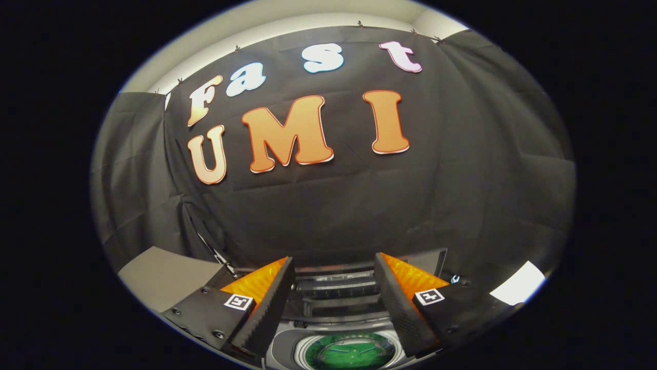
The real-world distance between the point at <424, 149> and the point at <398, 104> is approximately 24.5cm.
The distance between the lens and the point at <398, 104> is 57.4cm.
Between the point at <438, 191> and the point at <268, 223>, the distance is 81.5cm.
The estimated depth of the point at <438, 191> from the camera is 64.8cm.
